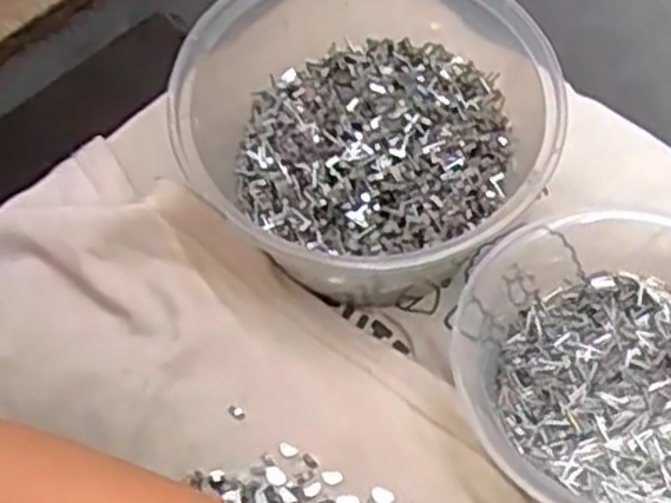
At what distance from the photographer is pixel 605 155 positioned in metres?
0.404

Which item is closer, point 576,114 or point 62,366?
point 62,366

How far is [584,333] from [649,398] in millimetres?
35

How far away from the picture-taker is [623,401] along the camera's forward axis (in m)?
0.320

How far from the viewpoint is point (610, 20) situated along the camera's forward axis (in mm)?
652

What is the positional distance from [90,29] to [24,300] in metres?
0.154

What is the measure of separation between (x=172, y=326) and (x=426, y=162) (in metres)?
0.121

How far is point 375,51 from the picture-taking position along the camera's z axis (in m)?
0.380

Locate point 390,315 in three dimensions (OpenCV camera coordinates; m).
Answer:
(0.023, 0.027, 0.376)

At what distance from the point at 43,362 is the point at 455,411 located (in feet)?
0.532

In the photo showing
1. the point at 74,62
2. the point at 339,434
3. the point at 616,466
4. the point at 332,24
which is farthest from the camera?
the point at 74,62

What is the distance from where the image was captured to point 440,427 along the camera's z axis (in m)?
0.337

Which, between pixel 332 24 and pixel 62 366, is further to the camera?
pixel 332 24

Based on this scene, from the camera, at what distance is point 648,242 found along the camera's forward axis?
0.369 metres

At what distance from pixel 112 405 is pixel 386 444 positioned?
10.7cm

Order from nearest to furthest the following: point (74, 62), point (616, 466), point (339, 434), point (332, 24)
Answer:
point (616, 466) < point (339, 434) < point (332, 24) < point (74, 62)

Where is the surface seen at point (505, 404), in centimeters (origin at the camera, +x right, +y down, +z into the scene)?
(6.3, 5.6, 32.6)

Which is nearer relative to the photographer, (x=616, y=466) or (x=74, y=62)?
(x=616, y=466)

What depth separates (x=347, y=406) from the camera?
0.345 meters

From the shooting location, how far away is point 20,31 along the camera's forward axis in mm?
419

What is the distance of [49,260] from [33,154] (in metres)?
0.126

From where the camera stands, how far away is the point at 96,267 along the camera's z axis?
36.9 cm

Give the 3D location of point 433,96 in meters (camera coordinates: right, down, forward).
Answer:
(0.040, -0.064, 0.363)
